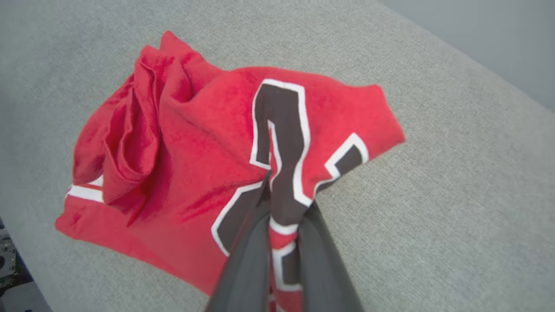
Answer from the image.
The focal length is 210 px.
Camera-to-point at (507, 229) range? 6 in
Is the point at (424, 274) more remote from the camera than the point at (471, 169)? no
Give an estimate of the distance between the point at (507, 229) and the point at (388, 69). 6 in
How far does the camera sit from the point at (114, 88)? 8 in
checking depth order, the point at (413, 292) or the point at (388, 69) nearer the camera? the point at (413, 292)
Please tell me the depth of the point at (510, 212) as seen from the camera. 6 in
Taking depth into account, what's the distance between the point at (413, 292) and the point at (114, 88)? 12 in
